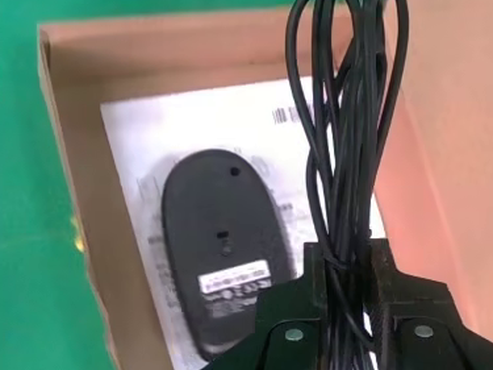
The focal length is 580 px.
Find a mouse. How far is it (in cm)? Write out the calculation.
Location: (222, 252)
Edge pixels: (169, 267), (283, 229)
Size in the image = sqrt((283 - 169)**2 + (267 - 229)**2) = 120 px
Real size ~ 6.5 cm
Depth = focal length * real size / size in the image = 580 * 6.5 / 120 = 31.4 cm
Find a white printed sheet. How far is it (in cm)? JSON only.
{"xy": [143, 142], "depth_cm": 30.9}
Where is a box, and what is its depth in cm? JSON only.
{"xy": [100, 228], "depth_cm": 29.6}
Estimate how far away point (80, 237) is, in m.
0.293
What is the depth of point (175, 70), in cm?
32.2
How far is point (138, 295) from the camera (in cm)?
29.8
